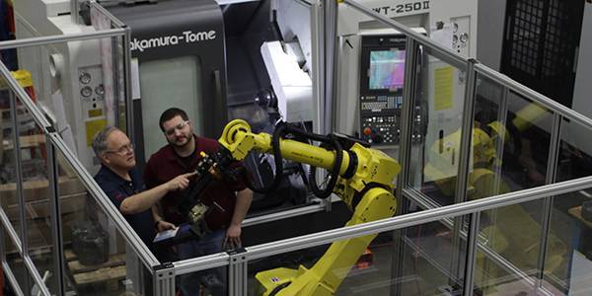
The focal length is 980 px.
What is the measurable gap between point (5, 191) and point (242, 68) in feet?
8.28

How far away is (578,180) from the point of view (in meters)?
4.23

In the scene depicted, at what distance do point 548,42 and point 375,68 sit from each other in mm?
2314

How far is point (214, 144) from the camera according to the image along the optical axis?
556cm

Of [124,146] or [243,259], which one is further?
[124,146]

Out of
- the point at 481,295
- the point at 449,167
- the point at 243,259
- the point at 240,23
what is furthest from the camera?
the point at 240,23

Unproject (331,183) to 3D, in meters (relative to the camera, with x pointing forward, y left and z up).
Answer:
(5.34, -0.19, -0.19)

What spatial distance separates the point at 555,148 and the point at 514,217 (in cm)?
48

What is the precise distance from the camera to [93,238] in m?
4.60

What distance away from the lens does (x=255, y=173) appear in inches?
273

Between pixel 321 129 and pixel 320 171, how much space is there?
30cm

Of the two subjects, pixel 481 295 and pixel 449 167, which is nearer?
pixel 481 295

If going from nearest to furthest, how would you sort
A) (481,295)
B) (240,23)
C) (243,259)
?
1. (243,259)
2. (481,295)
3. (240,23)

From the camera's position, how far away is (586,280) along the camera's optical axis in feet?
15.5

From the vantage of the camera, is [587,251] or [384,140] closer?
[587,251]

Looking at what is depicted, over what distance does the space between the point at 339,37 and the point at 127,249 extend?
299 cm

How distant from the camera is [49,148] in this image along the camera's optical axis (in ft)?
14.9

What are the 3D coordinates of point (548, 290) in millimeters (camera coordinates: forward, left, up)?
(4793, -1233, -697)

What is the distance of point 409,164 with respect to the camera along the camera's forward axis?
20.0 ft

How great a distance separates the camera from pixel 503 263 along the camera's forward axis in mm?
4941

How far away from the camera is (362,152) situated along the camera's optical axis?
5449mm

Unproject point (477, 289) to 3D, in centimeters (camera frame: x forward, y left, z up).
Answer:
(458, -85, -66)

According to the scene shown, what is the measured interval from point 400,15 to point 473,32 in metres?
0.55
